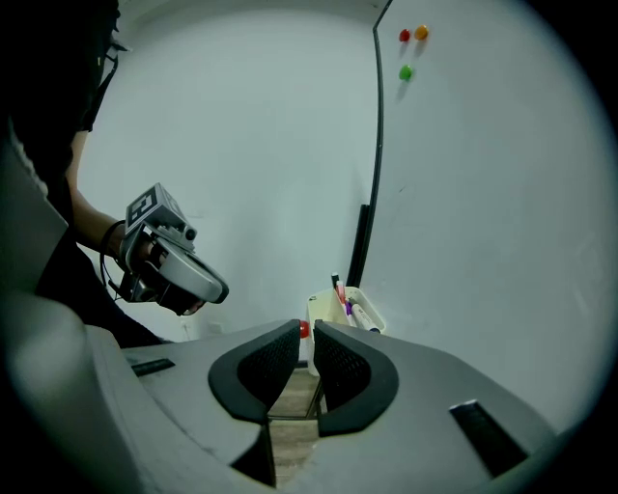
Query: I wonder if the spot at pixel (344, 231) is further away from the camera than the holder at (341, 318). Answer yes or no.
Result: yes
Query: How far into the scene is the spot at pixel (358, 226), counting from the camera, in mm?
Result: 286 millimetres
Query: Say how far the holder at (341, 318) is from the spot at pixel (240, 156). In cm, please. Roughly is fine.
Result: 75 centimetres
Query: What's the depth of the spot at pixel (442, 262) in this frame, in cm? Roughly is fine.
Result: 11 centimetres
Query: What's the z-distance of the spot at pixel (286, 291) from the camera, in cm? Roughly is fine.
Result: 76 centimetres
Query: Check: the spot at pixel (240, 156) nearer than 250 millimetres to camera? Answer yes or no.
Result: no
